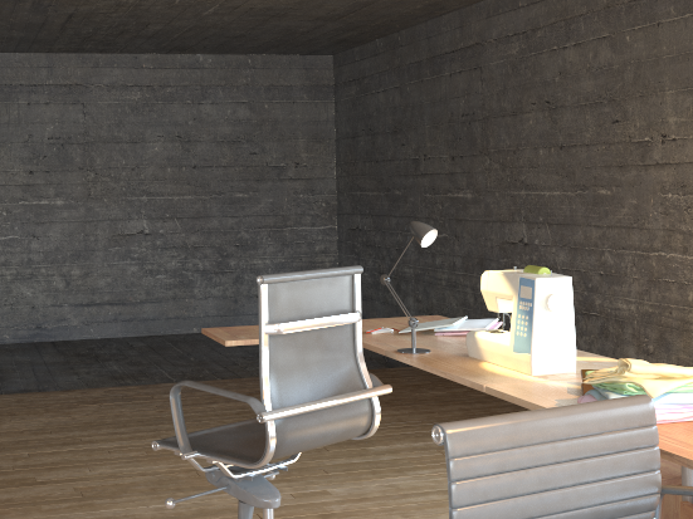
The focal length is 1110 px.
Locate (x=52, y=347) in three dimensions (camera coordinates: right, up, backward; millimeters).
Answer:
(-2533, -762, -9457)

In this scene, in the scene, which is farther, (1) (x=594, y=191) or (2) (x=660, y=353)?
(1) (x=594, y=191)

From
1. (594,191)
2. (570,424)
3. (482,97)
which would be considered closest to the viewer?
(570,424)

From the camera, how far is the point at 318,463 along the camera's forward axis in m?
5.14

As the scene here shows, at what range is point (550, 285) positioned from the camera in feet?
10.1

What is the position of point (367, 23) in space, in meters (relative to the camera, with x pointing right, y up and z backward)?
(0.17, 1.83, -8.55)

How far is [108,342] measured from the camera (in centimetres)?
973

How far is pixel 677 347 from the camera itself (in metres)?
5.94

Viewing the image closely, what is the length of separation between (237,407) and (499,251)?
89.4 inches

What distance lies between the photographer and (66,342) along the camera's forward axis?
32.0 feet

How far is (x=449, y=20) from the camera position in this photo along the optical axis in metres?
8.20

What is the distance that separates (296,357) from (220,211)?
7.17 m

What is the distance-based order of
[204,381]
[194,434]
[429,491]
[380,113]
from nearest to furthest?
[194,434], [429,491], [204,381], [380,113]

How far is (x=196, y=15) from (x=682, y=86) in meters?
3.59

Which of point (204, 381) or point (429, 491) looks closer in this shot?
point (429, 491)

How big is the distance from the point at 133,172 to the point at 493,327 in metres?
6.60

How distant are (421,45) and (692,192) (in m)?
3.42

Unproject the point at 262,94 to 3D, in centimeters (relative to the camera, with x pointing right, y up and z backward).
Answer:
(-79, 156, -1039)

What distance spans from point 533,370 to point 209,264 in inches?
294

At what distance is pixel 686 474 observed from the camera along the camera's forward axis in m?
2.62

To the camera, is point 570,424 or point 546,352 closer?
point 570,424

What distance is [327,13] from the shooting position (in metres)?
7.98

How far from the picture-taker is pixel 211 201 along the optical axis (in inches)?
405
